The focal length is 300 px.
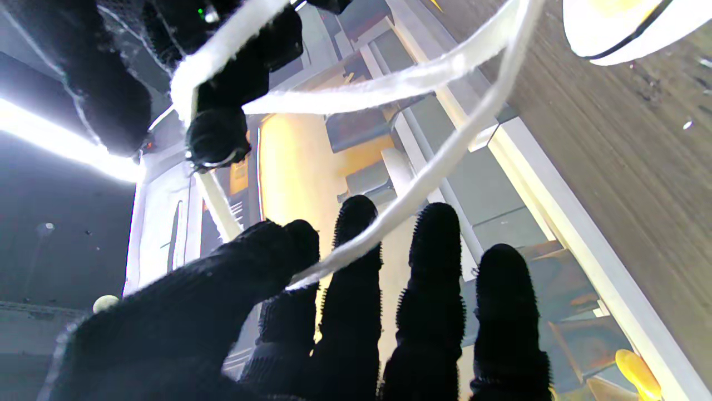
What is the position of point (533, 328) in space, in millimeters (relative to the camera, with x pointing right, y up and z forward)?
(64, -38, 102)

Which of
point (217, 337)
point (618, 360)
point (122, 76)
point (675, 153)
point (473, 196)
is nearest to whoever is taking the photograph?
point (217, 337)

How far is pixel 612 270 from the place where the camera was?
34.2 centimetres

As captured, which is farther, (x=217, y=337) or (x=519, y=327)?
(x=519, y=327)

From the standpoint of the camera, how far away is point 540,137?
44.0 centimetres

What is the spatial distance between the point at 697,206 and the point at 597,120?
0.12m

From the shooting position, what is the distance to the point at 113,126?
0.10 meters

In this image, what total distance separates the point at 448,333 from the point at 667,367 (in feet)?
1.17

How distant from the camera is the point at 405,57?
67.7cm

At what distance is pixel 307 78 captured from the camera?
0.81m

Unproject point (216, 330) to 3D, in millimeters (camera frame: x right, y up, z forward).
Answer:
(-30, -26, 70)

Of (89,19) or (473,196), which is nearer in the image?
(89,19)

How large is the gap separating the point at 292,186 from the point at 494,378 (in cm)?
63.8

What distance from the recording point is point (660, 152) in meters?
0.22

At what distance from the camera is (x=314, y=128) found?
2.381 feet

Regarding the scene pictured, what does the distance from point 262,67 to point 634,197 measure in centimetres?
33.2

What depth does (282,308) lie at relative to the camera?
10.7 cm

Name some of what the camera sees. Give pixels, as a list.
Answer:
- lace (389, 220)
